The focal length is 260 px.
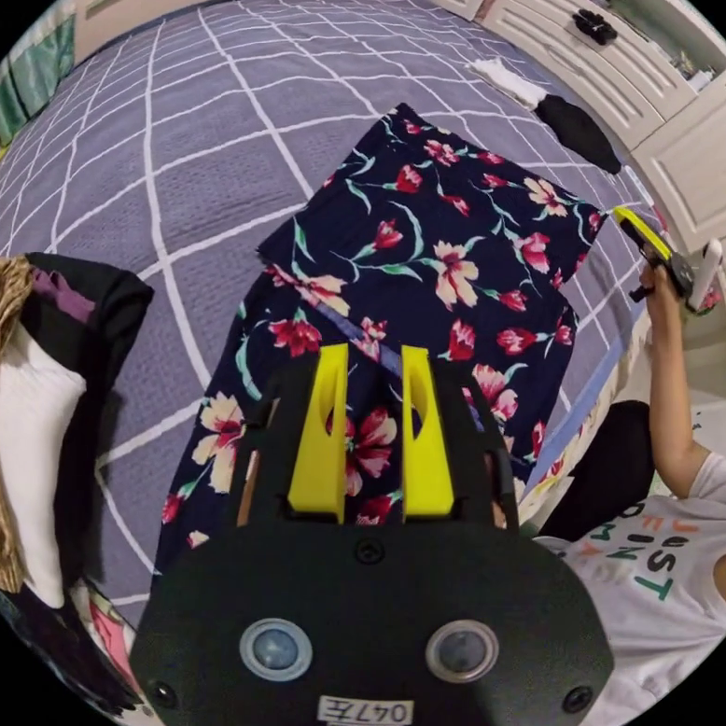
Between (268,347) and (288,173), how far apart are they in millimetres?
232

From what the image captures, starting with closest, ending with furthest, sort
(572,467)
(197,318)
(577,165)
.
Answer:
(197,318) → (572,467) → (577,165)

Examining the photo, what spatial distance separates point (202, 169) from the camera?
0.825 ft

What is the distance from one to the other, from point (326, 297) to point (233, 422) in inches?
5.72

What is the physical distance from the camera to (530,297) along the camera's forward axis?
0.29m

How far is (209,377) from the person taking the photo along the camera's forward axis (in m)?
0.23

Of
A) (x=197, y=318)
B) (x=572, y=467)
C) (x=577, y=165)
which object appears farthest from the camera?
(x=577, y=165)

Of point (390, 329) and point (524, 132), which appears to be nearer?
point (390, 329)

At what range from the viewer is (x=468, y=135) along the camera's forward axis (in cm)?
35.7

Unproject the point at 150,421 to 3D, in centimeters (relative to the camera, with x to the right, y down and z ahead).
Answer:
(-21.5, 6.2, 21.3)

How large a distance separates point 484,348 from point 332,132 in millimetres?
376

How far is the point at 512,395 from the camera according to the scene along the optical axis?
25.6cm

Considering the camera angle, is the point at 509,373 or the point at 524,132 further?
the point at 524,132

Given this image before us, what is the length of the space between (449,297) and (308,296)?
0.15m

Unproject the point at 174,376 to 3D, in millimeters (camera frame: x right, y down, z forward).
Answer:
(-187, 16, 223)

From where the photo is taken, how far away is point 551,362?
0.27m

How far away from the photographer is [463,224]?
11.53 inches

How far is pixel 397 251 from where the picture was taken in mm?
271

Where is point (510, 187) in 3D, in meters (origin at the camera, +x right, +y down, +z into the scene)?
(0.246, -0.291, 0.334)

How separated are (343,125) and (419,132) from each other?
128mm

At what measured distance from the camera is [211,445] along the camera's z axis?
206mm

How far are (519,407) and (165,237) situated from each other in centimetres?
44.5
